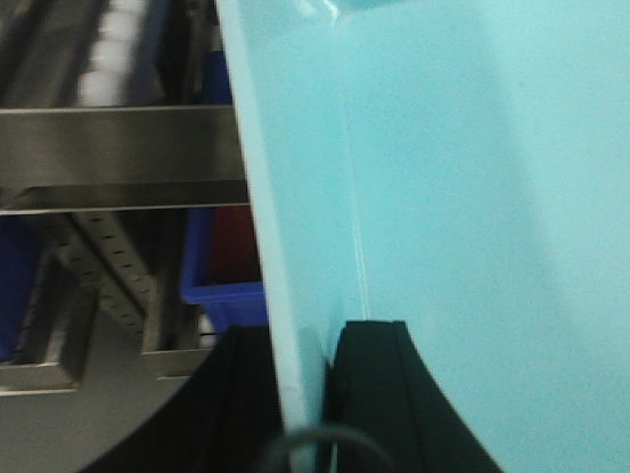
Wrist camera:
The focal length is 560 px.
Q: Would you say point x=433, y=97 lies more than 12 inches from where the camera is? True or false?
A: False
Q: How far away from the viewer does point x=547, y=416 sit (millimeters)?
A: About 169 millimeters
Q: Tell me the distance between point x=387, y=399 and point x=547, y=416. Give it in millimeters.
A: About 105 millimeters
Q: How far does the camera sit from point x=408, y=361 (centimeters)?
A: About 10 centimeters
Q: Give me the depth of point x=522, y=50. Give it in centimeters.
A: About 21 centimeters
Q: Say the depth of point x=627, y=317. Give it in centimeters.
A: About 18 centimeters
